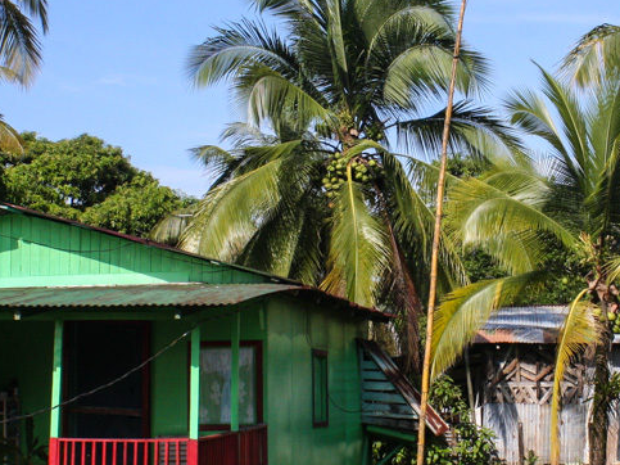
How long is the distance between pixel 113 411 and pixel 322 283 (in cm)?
629

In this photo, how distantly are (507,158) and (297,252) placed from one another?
3.66 metres

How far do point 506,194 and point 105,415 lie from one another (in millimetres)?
6579

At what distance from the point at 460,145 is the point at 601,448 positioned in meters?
5.82

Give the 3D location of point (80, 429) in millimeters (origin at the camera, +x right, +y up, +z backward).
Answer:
(-2472, -2132, -13255)

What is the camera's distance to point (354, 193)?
18140mm

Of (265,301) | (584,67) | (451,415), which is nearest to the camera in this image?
(265,301)

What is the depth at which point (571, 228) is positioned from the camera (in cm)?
1699

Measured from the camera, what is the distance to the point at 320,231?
1962 centimetres

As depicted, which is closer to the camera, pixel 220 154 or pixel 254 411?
pixel 254 411

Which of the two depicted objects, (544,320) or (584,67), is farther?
(544,320)

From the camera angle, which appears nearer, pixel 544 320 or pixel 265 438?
pixel 265 438

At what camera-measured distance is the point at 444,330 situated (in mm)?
15618

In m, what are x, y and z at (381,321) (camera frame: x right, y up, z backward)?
(1.02, -1.27, -17.12)

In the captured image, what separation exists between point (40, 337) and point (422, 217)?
6.77 meters

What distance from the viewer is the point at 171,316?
10.9 m

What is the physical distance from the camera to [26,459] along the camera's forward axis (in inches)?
500

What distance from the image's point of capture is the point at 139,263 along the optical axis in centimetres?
1245

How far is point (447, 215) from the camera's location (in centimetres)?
1657

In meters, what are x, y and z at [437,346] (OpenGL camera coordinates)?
(1.66, -1.48, -15.64)

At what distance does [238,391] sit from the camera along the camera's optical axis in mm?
11965

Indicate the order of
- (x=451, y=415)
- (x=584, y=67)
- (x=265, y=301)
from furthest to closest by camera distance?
(x=451, y=415)
(x=584, y=67)
(x=265, y=301)

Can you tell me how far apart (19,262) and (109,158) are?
22.2m
